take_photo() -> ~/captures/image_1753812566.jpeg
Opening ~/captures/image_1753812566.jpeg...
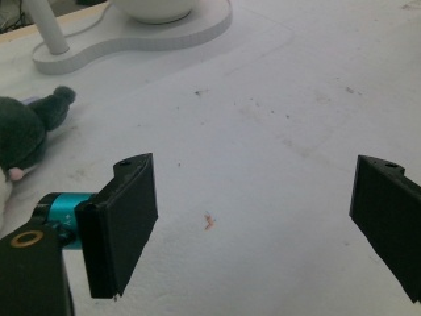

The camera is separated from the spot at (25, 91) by 294 mm.
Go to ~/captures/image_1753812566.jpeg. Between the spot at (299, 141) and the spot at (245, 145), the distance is 44 mm.
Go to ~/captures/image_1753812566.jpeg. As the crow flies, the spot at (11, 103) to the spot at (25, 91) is 103 mm.
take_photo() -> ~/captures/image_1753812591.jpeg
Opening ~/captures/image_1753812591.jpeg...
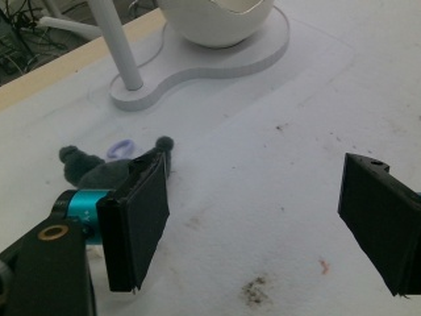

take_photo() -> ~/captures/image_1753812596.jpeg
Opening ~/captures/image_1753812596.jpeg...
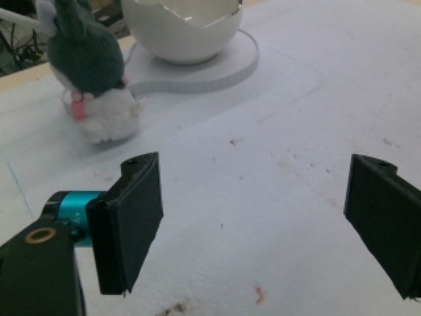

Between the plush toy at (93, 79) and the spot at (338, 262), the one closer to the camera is the spot at (338, 262).
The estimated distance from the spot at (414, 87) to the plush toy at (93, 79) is 343 mm.
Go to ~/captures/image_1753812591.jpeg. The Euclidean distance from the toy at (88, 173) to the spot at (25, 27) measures 1775 mm.
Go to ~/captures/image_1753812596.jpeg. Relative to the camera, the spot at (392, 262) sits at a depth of 77 mm.
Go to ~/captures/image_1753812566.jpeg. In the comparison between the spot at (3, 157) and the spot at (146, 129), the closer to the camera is the spot at (3, 157).
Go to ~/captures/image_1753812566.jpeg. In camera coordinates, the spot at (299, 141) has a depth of 227 mm.
